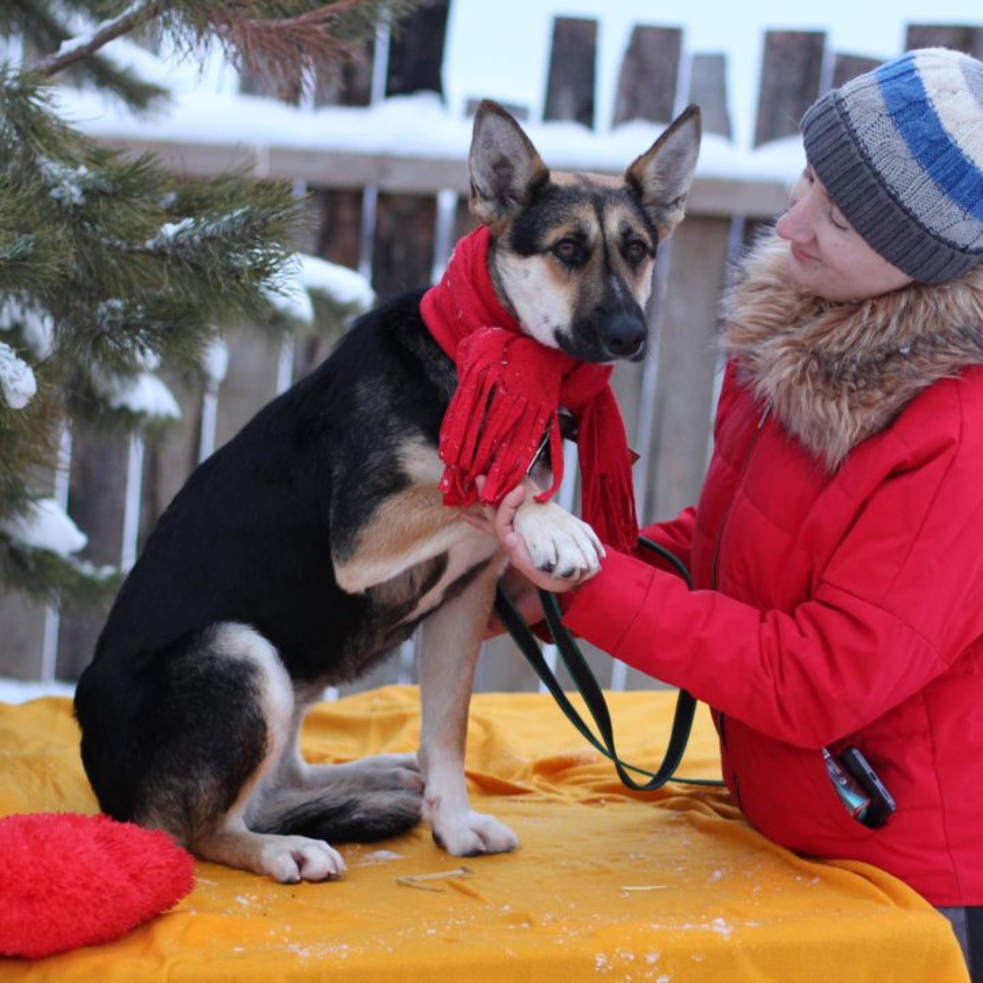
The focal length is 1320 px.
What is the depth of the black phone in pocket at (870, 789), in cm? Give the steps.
Endpoints: (851, 745), (879, 828)
Physical size ~ 15.7 cm
Apparent size = sqrt((879 - 851)**2 + (828 - 745)**2) = 88 px
Distance = focal length * physical size / apparent size = 1320 * 15.7 / 88 = 235.5 cm
